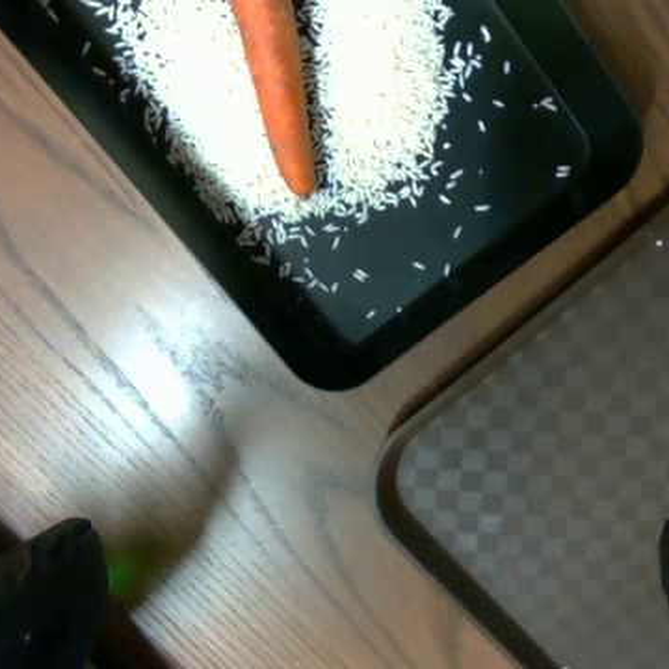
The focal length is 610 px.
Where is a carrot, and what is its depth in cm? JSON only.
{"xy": [281, 38], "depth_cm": 26.2}
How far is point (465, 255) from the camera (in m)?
0.30
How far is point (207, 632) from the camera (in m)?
0.36
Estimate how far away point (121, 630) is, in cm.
36.5
